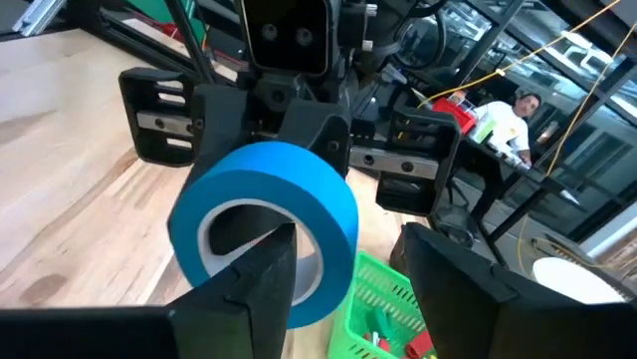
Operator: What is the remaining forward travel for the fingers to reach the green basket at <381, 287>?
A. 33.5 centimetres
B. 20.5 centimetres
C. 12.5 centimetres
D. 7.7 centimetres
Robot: B. 20.5 centimetres
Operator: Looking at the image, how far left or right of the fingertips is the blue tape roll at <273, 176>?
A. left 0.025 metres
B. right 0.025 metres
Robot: A. left 0.025 metres
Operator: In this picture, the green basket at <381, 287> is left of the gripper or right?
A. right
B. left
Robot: A. right
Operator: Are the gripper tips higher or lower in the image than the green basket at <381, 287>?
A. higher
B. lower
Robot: A. higher
